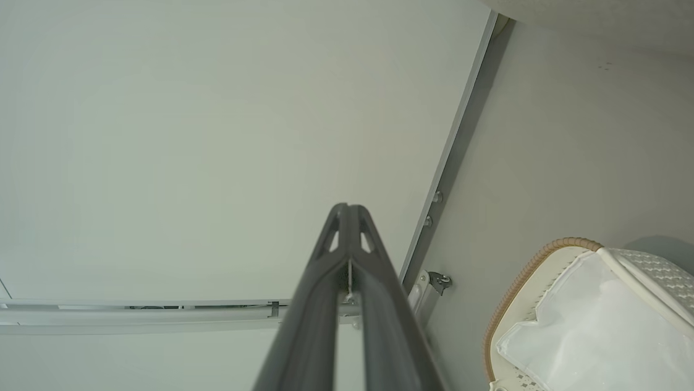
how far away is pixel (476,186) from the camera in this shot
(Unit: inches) approximately 30.3 inches
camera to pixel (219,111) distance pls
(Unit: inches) approximately 25.4 inches
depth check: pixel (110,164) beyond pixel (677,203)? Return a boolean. true
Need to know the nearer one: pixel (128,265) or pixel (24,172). pixel (24,172)
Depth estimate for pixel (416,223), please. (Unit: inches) approximately 35.6 inches
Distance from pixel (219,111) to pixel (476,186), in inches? approximately 25.0 inches
